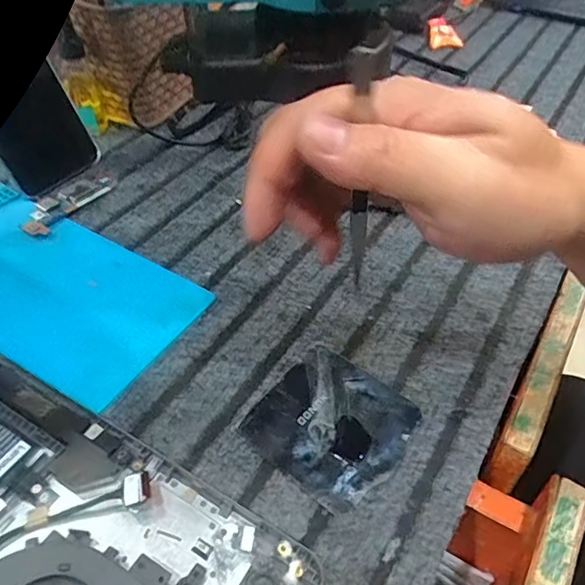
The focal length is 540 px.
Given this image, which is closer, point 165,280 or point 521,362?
point 521,362

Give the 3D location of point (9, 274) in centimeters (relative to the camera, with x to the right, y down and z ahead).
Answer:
(-19.1, -1.2, 36.2)

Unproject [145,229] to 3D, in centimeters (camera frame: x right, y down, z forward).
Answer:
(-11.0, -4.7, 40.3)

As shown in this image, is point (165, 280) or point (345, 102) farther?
point (165, 280)

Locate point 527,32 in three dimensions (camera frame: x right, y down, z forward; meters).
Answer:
(0.289, -0.320, 0.661)

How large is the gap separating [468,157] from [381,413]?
157 mm

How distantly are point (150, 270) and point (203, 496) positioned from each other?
16.5cm

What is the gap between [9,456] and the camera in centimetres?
26.3

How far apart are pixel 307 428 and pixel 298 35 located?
20.7cm

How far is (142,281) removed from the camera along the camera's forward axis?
1.181 feet

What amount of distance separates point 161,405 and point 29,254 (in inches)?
6.33

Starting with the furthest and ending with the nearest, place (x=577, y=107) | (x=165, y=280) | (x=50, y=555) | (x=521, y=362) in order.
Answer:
(x=577, y=107)
(x=165, y=280)
(x=521, y=362)
(x=50, y=555)

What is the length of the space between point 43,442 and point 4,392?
41mm

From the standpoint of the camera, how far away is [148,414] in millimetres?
295

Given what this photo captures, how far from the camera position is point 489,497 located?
290mm

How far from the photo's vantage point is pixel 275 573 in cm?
23.5

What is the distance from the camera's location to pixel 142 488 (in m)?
0.252

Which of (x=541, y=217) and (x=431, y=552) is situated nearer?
(x=541, y=217)

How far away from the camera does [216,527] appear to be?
248 mm

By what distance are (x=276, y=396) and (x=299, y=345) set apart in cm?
3.9

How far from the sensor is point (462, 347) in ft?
1.082

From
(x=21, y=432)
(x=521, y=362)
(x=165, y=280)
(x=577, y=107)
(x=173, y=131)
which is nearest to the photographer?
(x=21, y=432)

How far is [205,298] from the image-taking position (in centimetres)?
35.1
